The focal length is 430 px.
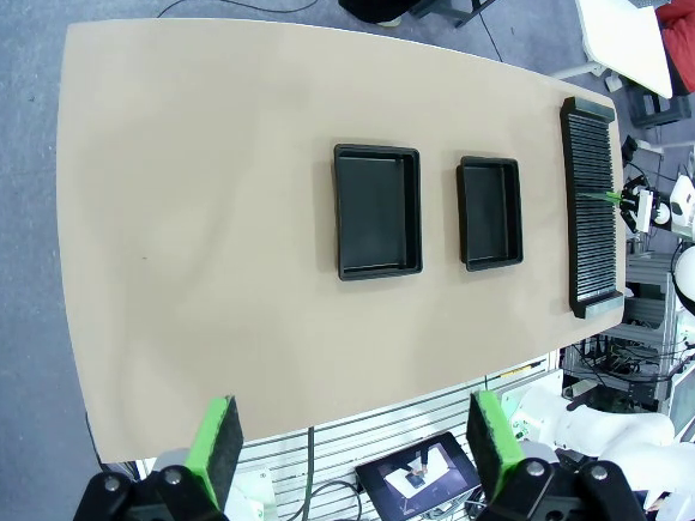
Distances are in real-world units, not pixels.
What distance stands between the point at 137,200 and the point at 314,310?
0.284 m

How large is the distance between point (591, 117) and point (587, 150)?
0.260ft

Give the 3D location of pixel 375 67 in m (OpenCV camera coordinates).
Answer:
(0.043, -0.299, 0.622)

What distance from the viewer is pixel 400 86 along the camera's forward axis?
644mm

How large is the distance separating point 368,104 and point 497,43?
1.731 meters

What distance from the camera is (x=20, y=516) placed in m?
1.072

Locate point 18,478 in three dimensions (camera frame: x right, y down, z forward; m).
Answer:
(-1.196, 0.778, 1.080)

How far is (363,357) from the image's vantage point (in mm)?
645

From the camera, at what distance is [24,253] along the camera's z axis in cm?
109.7

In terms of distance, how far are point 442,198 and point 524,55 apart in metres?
1.837

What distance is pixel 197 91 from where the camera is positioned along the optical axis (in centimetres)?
51.2

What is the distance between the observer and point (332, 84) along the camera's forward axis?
1.947 feet

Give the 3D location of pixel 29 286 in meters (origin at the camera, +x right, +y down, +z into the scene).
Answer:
(-1.014, 0.078, 1.109)

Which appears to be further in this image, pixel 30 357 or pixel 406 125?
pixel 30 357

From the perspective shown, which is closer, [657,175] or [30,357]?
[30,357]

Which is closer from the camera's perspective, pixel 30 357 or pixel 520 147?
pixel 520 147

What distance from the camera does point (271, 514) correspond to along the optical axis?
2.374 feet

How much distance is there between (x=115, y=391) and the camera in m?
0.488

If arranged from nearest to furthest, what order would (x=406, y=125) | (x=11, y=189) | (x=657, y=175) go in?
(x=406, y=125), (x=11, y=189), (x=657, y=175)

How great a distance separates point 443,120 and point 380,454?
2.180 ft

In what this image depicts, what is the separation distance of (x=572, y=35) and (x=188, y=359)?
9.168 ft

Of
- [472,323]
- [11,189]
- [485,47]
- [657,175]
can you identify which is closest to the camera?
[472,323]

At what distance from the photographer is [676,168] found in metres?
2.884
